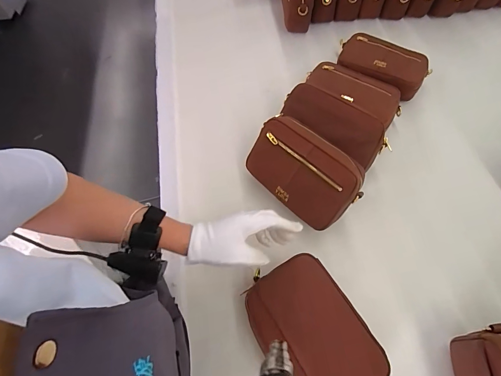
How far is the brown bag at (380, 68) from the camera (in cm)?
70.7
